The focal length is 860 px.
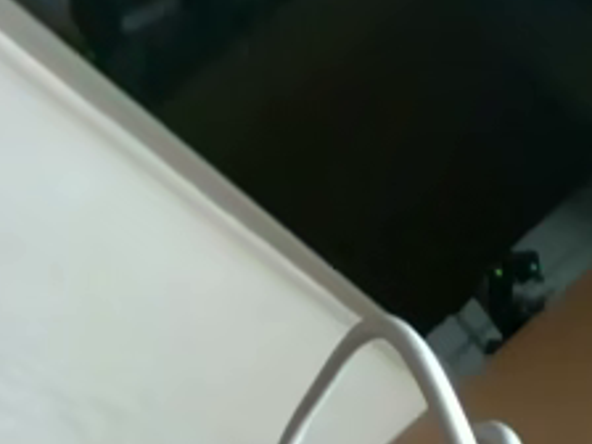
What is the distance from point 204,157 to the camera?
0.85m

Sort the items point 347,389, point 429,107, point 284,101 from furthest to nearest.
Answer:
point 347,389, point 429,107, point 284,101

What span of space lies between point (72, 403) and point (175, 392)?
0.308 ft

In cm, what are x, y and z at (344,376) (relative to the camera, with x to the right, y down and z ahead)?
(5.7, 17.2, 97.3)

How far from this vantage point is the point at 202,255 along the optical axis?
79.8cm

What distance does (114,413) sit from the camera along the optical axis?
863mm

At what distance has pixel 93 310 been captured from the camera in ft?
2.58

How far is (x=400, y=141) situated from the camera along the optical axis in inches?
36.68

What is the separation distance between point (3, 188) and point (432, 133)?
1.447 ft

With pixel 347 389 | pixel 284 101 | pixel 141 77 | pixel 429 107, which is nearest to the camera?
pixel 141 77

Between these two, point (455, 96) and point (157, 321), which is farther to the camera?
point (455, 96)

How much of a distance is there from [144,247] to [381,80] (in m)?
0.29

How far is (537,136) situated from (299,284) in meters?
0.35

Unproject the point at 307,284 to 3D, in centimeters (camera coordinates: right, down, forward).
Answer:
(1.5, 6.1, 87.3)

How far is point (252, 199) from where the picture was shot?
888mm

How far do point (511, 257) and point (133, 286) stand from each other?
51.2 cm

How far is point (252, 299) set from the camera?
2.802ft

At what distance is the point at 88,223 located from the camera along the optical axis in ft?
2.40

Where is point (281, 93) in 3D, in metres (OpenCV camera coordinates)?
(-0.010, -0.123, 0.853)

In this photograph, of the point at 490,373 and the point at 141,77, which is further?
the point at 490,373

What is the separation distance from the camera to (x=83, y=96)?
678mm

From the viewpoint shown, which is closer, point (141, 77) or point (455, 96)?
point (141, 77)

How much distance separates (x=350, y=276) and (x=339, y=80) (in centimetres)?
23.9
